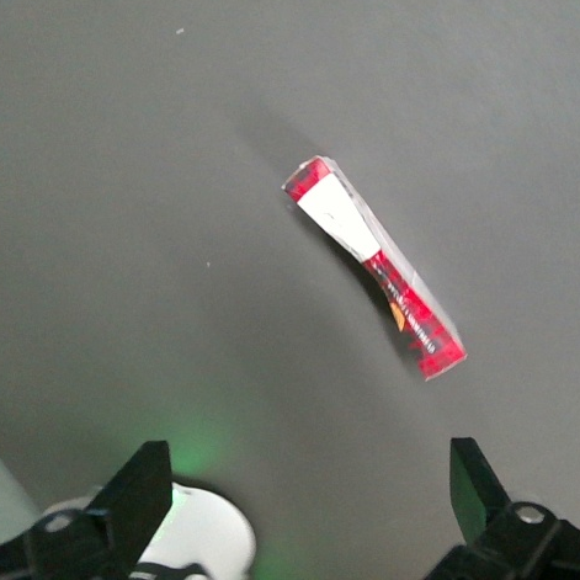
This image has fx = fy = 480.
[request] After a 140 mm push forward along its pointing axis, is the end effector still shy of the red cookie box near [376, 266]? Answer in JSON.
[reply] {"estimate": true}
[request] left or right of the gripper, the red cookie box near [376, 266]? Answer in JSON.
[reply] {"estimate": "right"}
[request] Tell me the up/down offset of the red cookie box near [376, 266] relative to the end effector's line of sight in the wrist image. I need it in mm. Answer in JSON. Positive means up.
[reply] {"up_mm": 33}
